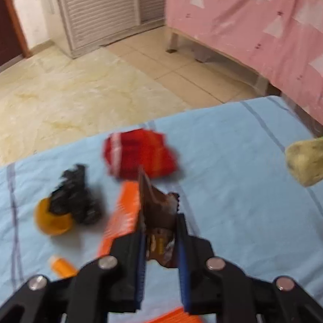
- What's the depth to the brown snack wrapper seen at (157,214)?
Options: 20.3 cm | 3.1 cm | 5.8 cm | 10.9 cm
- 10.9 cm
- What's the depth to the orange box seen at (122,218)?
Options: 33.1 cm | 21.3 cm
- 21.3 cm
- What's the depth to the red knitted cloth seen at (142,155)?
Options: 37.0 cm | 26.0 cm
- 26.0 cm
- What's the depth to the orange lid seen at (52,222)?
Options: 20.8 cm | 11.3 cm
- 20.8 cm
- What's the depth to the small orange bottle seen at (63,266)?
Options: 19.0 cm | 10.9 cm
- 19.0 cm
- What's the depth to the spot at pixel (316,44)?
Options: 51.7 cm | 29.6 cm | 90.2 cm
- 90.2 cm
